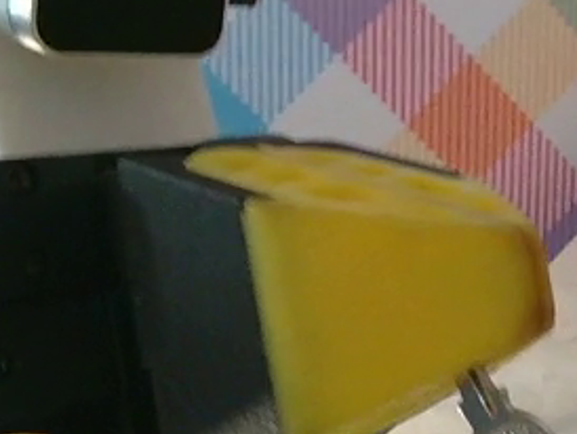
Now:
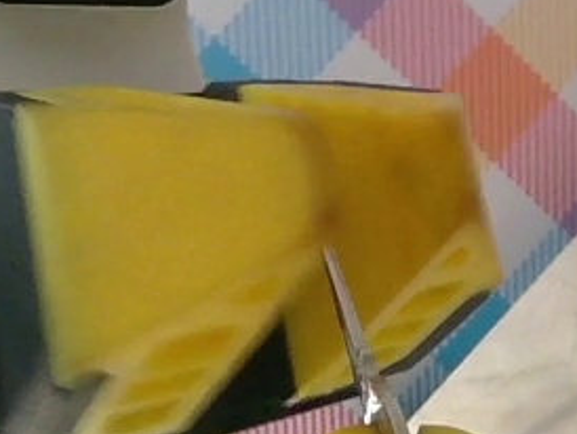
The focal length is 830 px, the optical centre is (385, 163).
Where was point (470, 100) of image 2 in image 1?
[449, 125]
